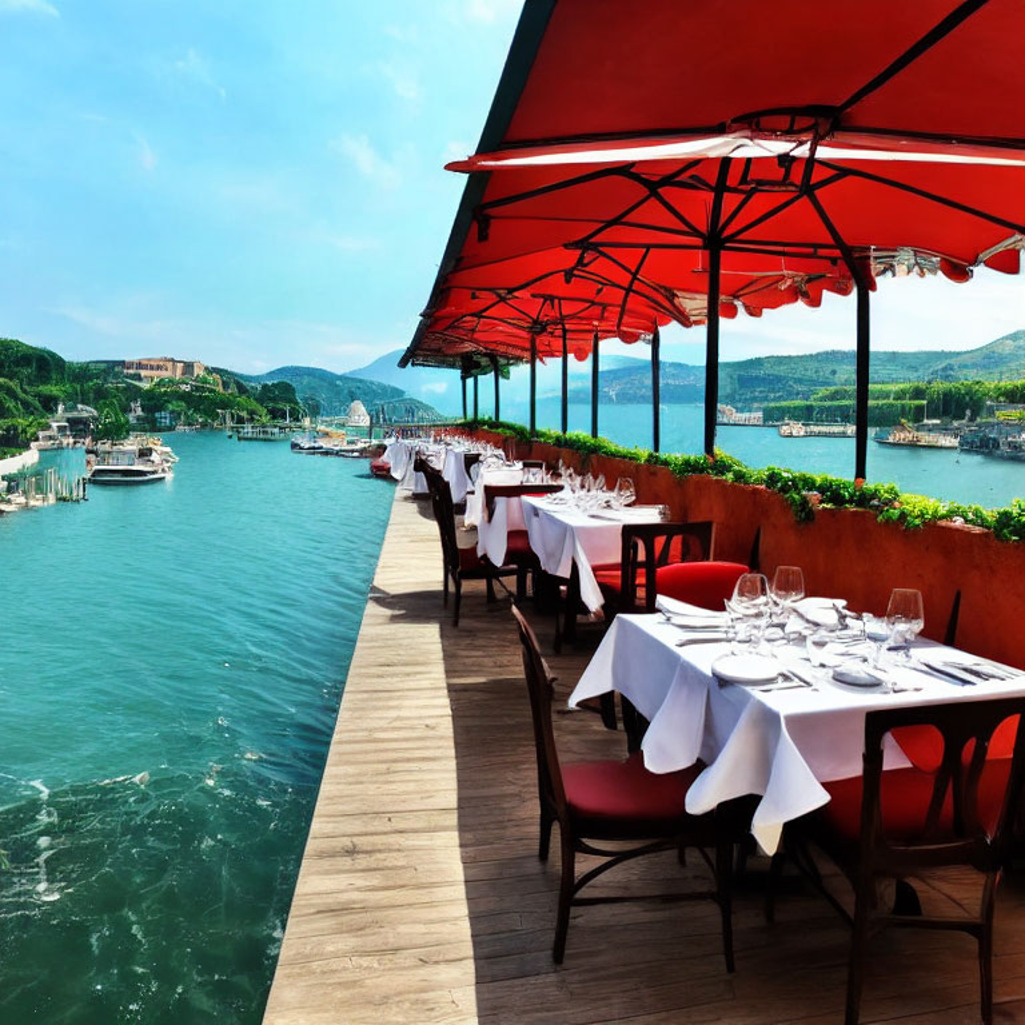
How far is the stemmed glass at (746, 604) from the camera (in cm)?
262.1
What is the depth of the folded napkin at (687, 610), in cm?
297.7
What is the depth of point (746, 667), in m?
2.297
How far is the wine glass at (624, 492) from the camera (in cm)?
605.1
